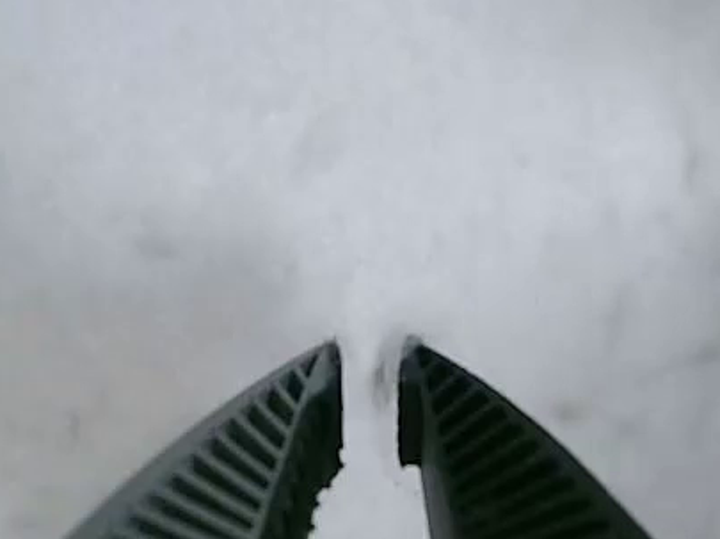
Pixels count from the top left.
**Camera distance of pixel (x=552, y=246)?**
0.162 m.

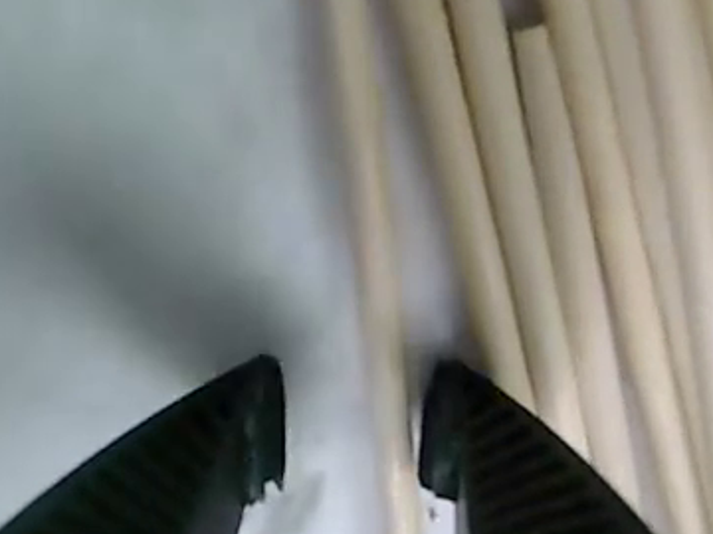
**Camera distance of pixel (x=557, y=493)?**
0.104 m.

